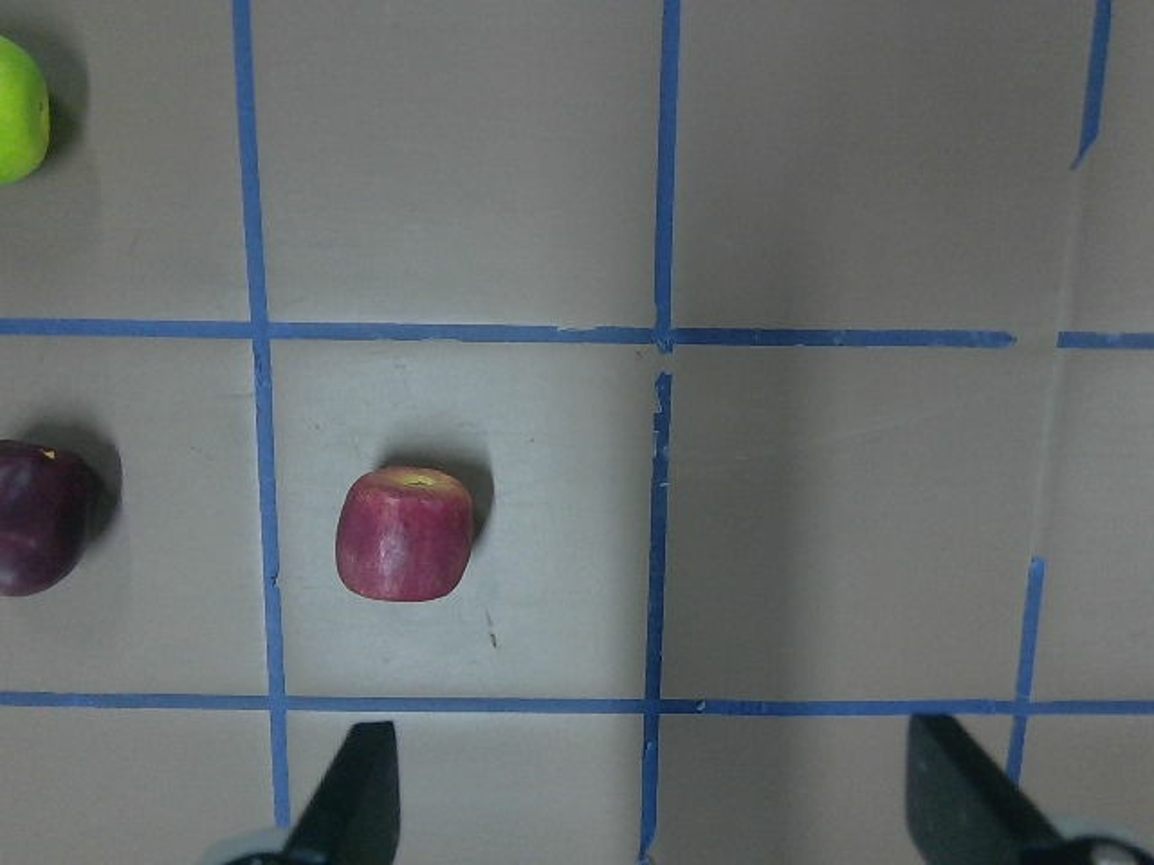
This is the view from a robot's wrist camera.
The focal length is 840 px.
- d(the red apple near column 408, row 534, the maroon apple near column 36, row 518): 21.2 cm
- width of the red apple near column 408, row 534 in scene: 7.3 cm
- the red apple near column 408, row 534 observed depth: 45.1 cm
